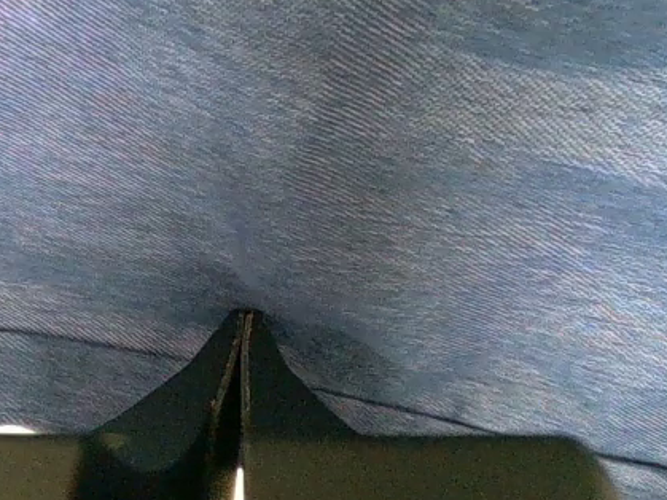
Operator: How far away does the spot at 440,416 sit from the point where this was shot? Give it in inches.
Robot: I'd estimate 6.2 inches.
Operator: Now find how far the denim at 271,72 is from the spot at 180,40. Give it in inches.
Robot: 0.6 inches
Operator: If you measured straight from the spot at 142,37 to the spot at 110,58 with a ruler, what would you get? Give it in inches.
Robot: It comes to 0.3 inches.
Operator: Compute the depth of the denim at 271,72 in camera coordinates. Give it in inches.
Robot: Looks like 3.9 inches.
